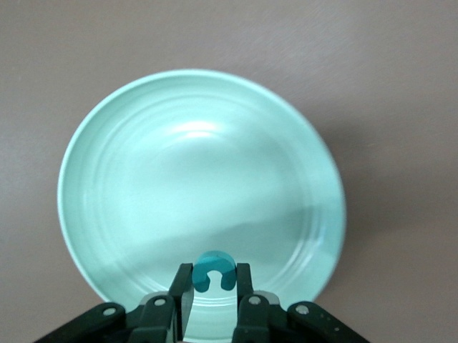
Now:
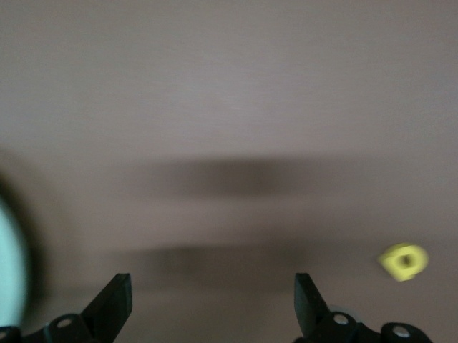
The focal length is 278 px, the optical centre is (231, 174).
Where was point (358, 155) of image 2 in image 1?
out of view
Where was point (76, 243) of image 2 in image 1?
[371, 151]
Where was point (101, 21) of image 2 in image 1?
out of view
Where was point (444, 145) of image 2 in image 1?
out of view
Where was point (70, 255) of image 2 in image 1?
[365, 168]
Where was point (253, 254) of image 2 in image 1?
out of view
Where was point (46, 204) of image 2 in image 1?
[330, 114]
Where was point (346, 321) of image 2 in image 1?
on the gripper
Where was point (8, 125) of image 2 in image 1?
[271, 30]
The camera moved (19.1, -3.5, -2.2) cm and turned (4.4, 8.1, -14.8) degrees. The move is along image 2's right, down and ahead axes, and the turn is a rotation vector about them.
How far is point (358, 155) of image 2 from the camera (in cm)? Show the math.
In image 1: out of view, so can't triangulate
Depth ≈ 20.7 cm
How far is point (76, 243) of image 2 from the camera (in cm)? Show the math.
In image 1: (371, 151)
Lens distortion: small
Without the rotation = (371, 151) rotated by (-4.4, -8.1, 14.8) degrees = (324, 202)
Disparity in x = 324 - 76 = 248 px
Pixels from centre = 324 - 231 = 93 px
Depth = (focal length * move right - pixels from centre * move ahead) / disparity = (278 * 19.1 - 93 * (-2.2)) / 248 = (5309.8 - (-204.6)) / 248 = 5514.4 / 248 = 22.2 cm
